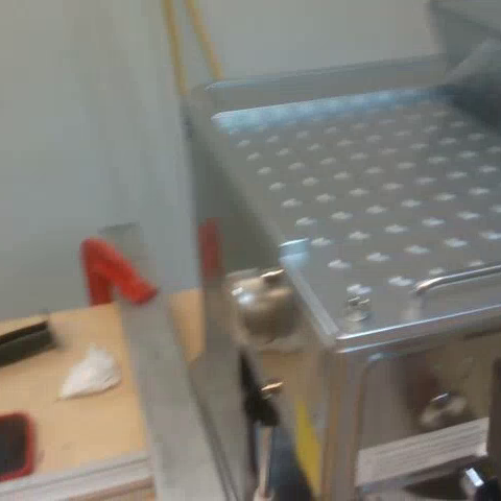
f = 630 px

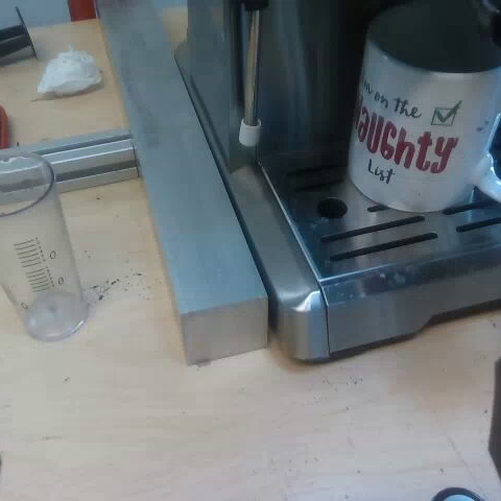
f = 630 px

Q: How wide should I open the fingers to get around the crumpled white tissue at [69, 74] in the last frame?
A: roughly 5.2 centimetres
